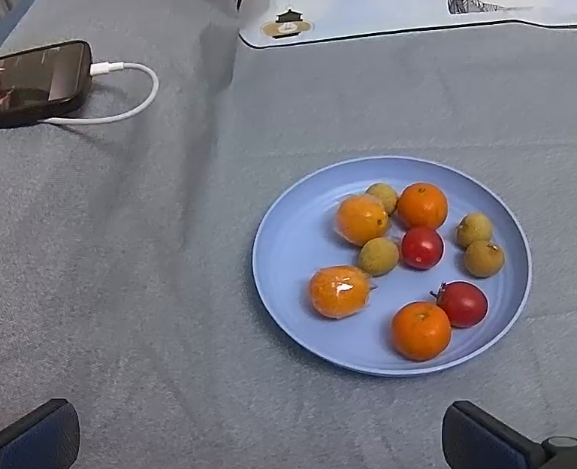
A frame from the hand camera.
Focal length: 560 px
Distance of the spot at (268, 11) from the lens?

27.2 in.

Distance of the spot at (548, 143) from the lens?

19.0 in.

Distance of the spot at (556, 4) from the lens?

25.0 in.

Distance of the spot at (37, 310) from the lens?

10.2 in.

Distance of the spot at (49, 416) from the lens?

4.6 in.

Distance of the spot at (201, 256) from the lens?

16.1 in.

